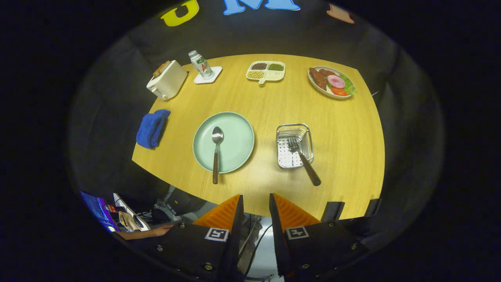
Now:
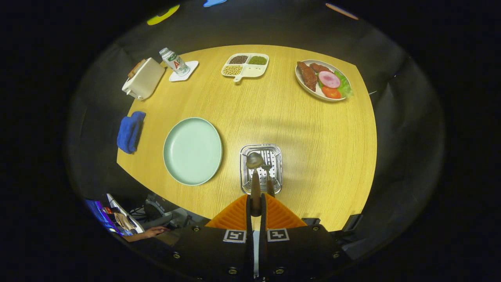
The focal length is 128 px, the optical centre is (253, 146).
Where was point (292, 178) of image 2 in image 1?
[316, 161]
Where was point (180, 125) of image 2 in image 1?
[212, 118]
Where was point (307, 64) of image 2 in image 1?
[317, 70]
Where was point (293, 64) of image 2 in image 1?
[306, 69]
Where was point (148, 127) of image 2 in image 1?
[173, 123]
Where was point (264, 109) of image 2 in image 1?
[286, 105]
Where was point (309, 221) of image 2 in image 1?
[333, 206]
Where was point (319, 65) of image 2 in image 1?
[327, 70]
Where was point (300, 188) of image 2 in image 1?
[323, 171]
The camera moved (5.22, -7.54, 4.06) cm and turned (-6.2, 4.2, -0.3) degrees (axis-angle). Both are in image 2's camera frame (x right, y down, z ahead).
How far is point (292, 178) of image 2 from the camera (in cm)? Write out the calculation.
Match in image 1: (316, 161)
Lens distortion: too large to triangulate
Depth by eye ≈ 29.9 cm
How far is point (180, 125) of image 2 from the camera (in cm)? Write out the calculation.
Match in image 1: (212, 118)
Lens distortion: too large to triangulate
Depth by eye ≈ 34.4 cm
